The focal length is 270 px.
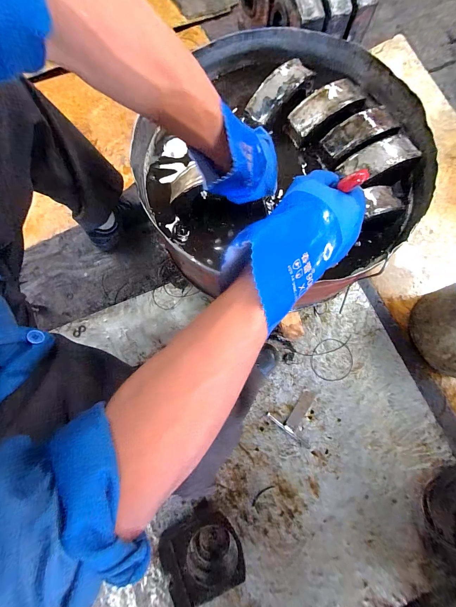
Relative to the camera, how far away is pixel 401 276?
883 millimetres

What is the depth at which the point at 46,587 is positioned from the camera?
150 millimetres

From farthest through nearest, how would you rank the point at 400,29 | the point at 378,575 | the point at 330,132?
1. the point at 400,29
2. the point at 378,575
3. the point at 330,132

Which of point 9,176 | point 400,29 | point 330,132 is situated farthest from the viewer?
point 400,29

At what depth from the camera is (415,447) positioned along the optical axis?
74.7cm

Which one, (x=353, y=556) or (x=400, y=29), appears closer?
(x=353, y=556)

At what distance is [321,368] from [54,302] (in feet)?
2.832

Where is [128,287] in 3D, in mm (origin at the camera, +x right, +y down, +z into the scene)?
(-319, -51, 859)

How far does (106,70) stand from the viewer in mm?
235

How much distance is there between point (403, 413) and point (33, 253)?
125.3 centimetres

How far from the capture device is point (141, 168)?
1.862 ft

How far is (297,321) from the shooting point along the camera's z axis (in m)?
0.635

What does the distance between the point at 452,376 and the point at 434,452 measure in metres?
0.235

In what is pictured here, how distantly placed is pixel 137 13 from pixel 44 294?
867 millimetres

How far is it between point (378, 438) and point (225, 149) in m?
0.833

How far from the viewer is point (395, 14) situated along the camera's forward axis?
112.7 centimetres

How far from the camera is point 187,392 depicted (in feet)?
0.664

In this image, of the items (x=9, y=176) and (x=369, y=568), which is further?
(x=369, y=568)

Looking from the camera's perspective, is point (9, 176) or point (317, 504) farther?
point (317, 504)

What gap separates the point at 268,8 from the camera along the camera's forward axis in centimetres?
72.2

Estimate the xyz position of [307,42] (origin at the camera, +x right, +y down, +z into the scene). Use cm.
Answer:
(17.4, -57.5, 58.8)

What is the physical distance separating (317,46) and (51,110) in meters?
0.574

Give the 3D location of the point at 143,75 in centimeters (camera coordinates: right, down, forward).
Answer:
(-7.7, -20.8, 24.3)
